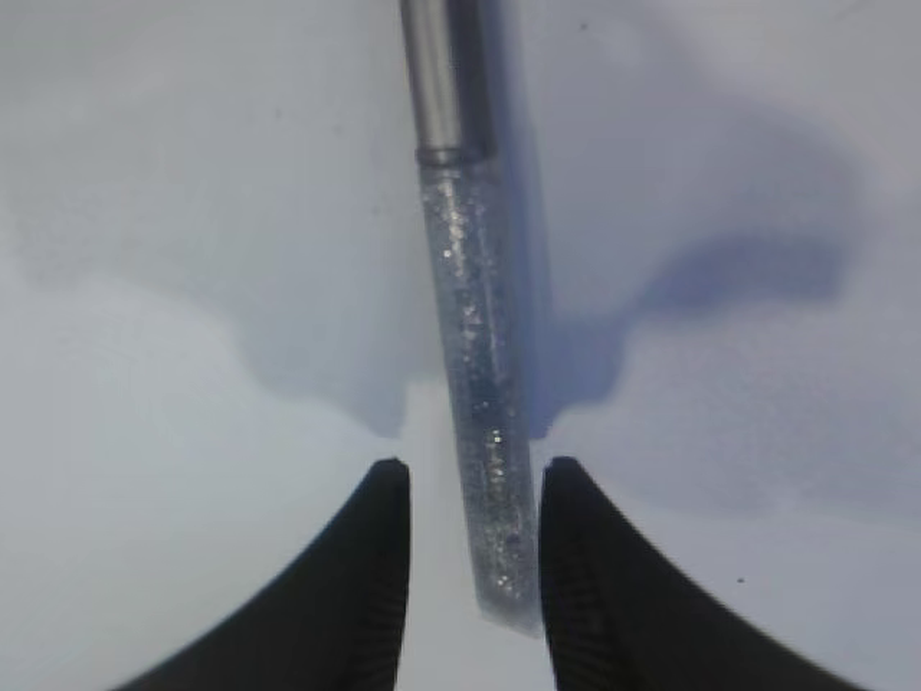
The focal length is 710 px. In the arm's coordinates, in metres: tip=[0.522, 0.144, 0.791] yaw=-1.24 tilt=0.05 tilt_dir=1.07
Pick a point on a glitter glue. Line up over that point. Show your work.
Glitter glue: pixel (482, 434)
Spot straight below the gripper: (476, 465)
Gap right in the picture ≈ 0.001 m
Gap up in the picture ≈ 0.007 m
Picture right, in the arm's axes = (cos(yaw), sin(yaw)) = (cos(-1.24), sin(-1.24)) = (0.325, -0.946)
Picture up, in the arm's axes = (-sin(yaw), cos(yaw)) = (0.946, 0.325)
Move = gap right × picture right + gap up × picture up = 0.001 × (0.325, -0.946) + 0.007 × (0.946, 0.325) = (0.007, 0.001) m
Goal = tip + move = (0.522, 0.144) + (0.007, 0.001) = (0.529, 0.145) m
Distance to move = √(0.007² + 0.001²) = 0.007 m
Lined up to begin with (within 0.02 m)? 0.007 < 0.02, so yes
